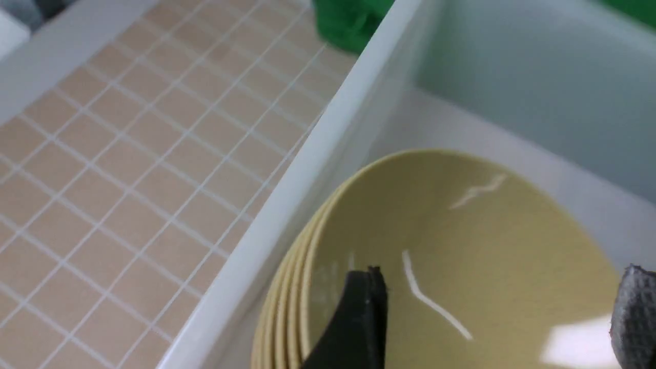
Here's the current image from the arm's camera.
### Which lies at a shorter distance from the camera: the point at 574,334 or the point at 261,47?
the point at 574,334

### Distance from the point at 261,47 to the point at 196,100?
10.2 centimetres

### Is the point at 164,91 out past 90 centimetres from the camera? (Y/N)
N

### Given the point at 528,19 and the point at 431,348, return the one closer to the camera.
the point at 431,348

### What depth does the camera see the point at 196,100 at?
48.1 centimetres

